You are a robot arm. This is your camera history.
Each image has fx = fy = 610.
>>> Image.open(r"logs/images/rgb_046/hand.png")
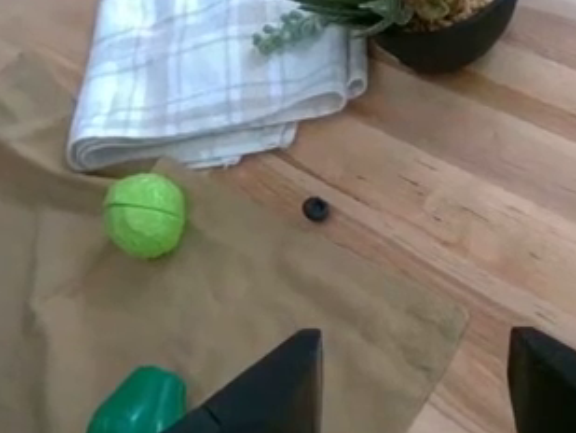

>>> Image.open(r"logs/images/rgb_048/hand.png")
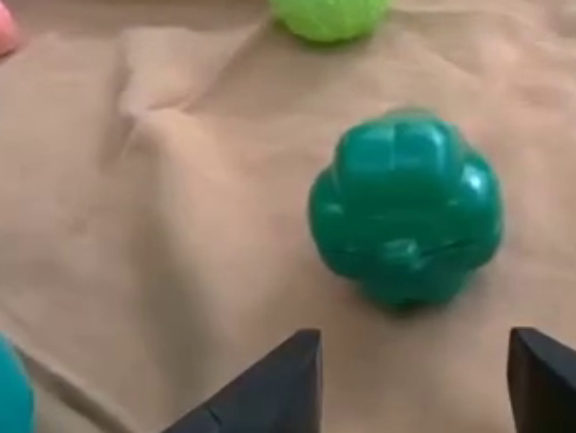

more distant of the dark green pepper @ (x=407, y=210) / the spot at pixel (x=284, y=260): spot at pixel (x=284, y=260)
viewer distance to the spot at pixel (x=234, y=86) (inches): 10
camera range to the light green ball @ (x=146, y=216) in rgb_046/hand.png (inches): 15
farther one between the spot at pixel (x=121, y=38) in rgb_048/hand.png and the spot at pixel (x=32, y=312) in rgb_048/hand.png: spot at pixel (x=121, y=38) in rgb_048/hand.png
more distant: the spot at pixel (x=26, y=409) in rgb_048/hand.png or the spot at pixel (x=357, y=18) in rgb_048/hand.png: spot at pixel (x=357, y=18) in rgb_048/hand.png
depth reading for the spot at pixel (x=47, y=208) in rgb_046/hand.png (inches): 18
